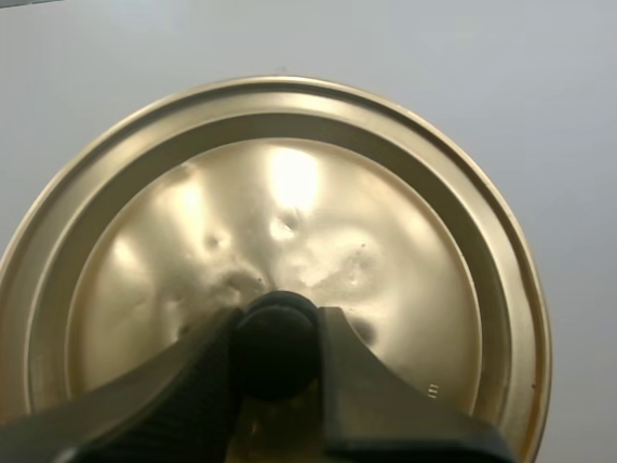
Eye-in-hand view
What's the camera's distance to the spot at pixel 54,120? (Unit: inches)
13.5 in

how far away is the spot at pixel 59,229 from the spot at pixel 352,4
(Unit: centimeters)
28.0 cm

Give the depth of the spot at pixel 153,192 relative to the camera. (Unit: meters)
0.166 m

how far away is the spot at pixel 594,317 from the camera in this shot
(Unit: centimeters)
25.0 cm

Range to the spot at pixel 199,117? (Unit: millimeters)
162 mm

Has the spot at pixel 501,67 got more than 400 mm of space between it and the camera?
No

